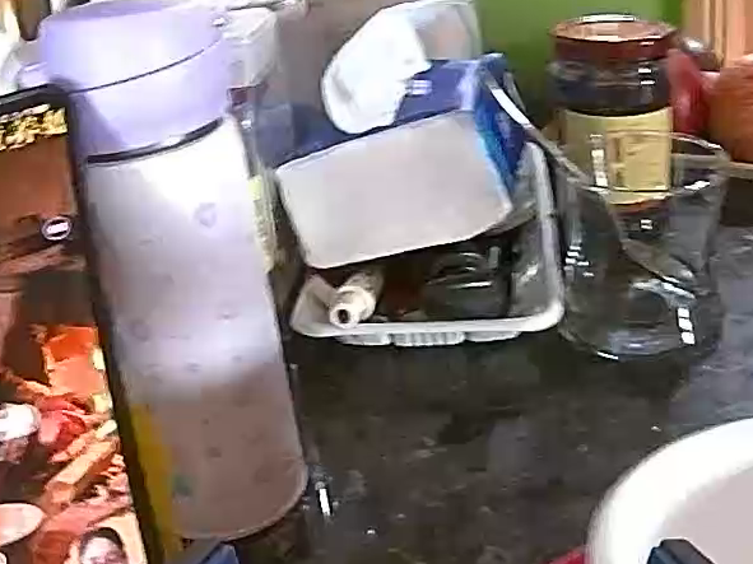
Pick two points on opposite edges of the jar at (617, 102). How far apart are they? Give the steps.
Physical size ≈ 5.7 cm
Endpoints: (553, 99), (670, 105)
Size in the image = sqrt((670 - 553)^2 + (105 - 99)^2) = 117 px
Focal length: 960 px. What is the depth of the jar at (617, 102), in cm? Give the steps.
Depth = focal length * physical size / size in the image = 960 * 5.7 / 117 = 46.8 cm
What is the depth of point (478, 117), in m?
0.427
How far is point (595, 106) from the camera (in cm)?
44.2
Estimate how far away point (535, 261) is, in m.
0.446
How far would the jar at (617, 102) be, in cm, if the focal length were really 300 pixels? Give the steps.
Depth = focal length * physical size / size in the image = 300 * 5.7 / 117 = 14.6 cm
